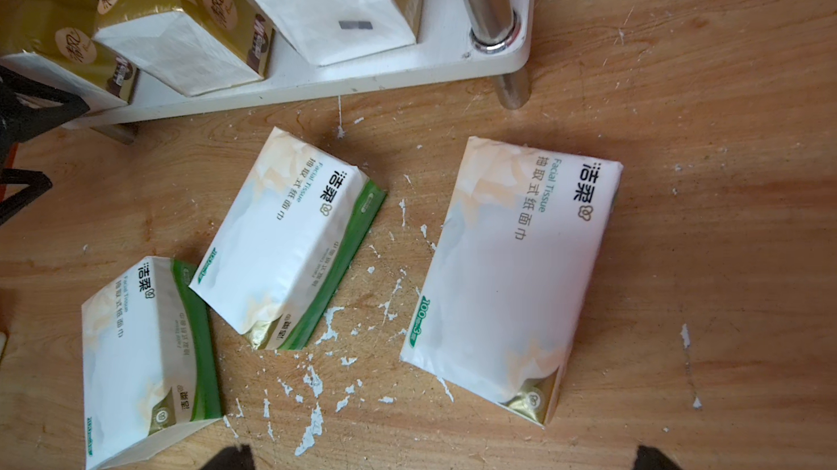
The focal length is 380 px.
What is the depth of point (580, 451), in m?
0.224
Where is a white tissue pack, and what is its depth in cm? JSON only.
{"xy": [491, 329], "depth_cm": 20.1}
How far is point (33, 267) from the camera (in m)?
0.476
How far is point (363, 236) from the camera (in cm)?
30.9
